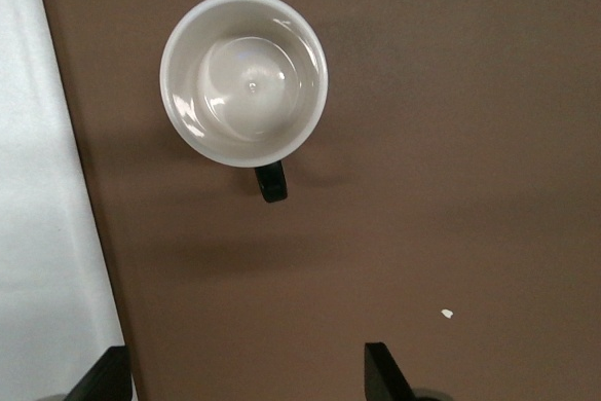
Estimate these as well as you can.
Distance from the fingertips to the white crumb at pixel <446, 315>: 10.1 inches.
